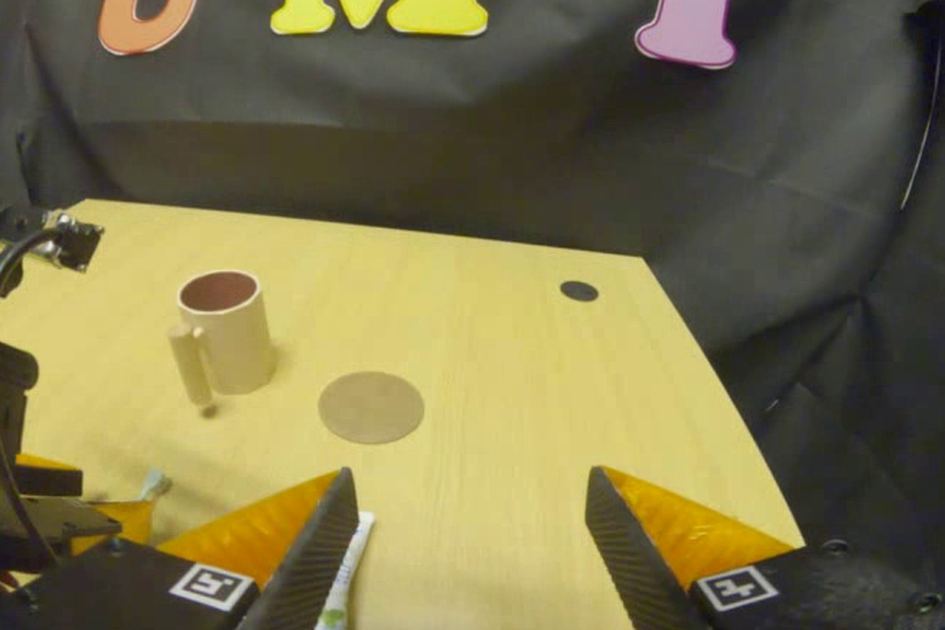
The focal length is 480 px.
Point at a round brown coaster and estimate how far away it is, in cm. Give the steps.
Pixel: (371, 407)
Edge pixels: (319, 407), (423, 407)
Apparent size = 423 - 319 = 104 px
Real size ≈ 8.7 cm
Distance from the camera = focal length · real size / apparent size = 480 · 8.7 / 104 = 40.2 cm
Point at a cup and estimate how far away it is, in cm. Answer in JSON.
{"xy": [218, 339], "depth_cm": 33.9}
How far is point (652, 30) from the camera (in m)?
0.508
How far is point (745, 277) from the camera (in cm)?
67.4
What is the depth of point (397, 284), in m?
0.583
